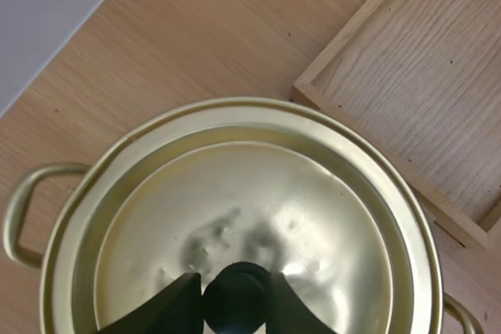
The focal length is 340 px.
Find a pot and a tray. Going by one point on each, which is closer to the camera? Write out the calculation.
Pot: at (220, 182), depth ≈ 15.0 cm
Tray: at (434, 78), depth ≈ 22.7 cm
Compare the depths: 15.0 < 22.7
Closer to the camera: pot
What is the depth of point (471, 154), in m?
0.225
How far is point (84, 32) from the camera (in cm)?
23.7
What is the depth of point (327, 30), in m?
0.237
